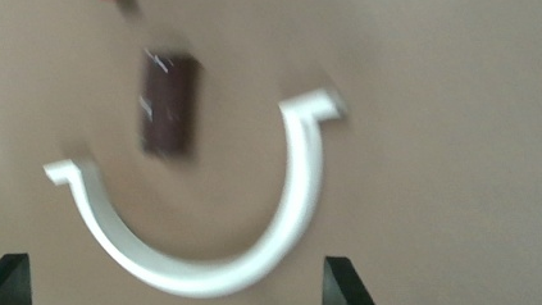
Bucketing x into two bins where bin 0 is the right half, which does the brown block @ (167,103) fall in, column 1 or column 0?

column 1

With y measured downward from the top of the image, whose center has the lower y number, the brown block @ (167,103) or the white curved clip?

the brown block

